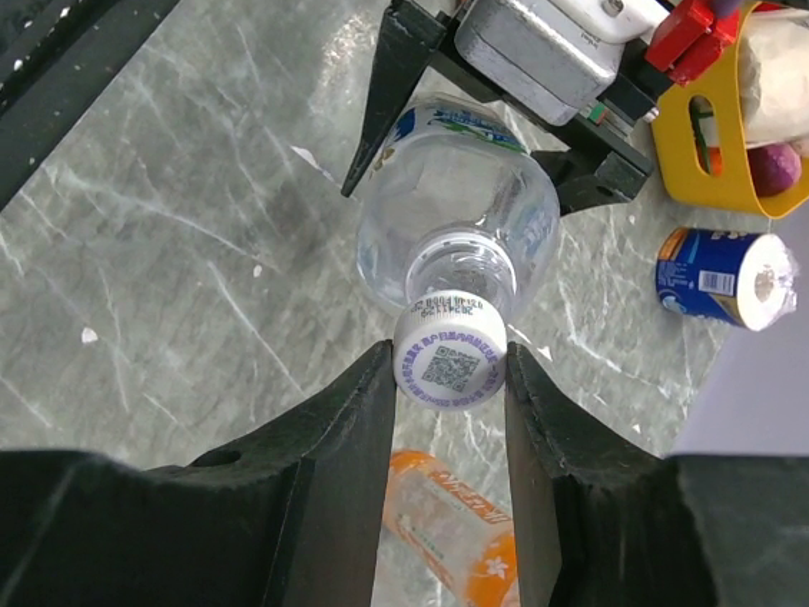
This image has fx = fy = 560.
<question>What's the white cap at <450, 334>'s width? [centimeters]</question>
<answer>2.8 centimeters</answer>
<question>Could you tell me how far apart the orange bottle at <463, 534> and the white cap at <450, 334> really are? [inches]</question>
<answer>11.1 inches</answer>
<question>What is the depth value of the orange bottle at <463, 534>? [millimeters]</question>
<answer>373 millimeters</answer>
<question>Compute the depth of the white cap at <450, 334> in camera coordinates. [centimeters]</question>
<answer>13.8 centimeters</answer>
